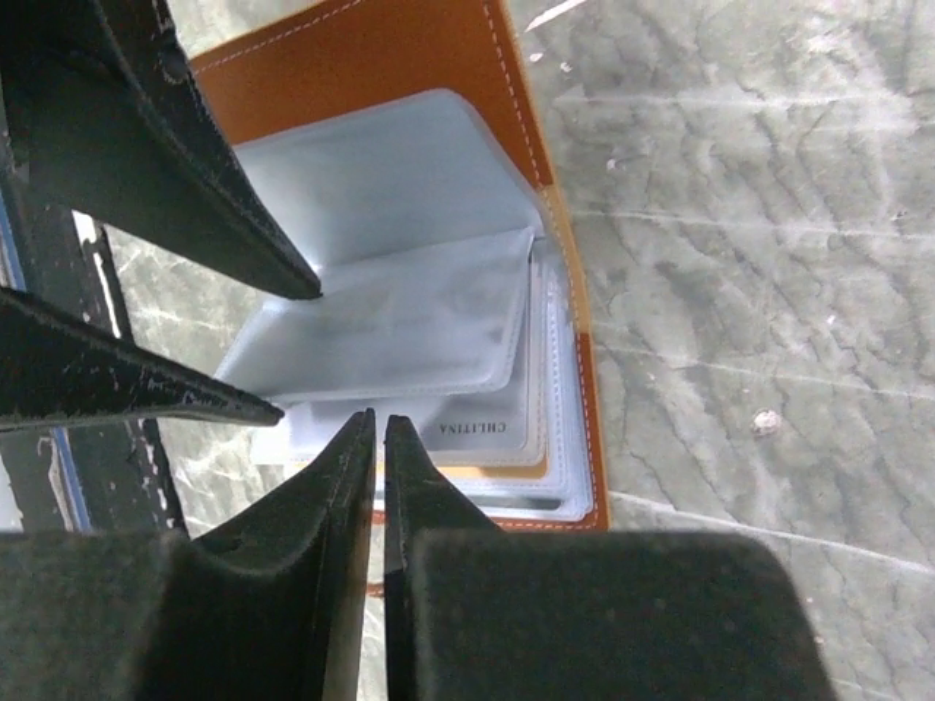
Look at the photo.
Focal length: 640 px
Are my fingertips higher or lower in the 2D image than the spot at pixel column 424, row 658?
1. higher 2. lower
1.
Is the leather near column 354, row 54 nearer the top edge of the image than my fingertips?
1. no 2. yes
2.
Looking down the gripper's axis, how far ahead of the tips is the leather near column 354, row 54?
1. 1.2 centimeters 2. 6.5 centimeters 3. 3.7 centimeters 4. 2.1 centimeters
2.
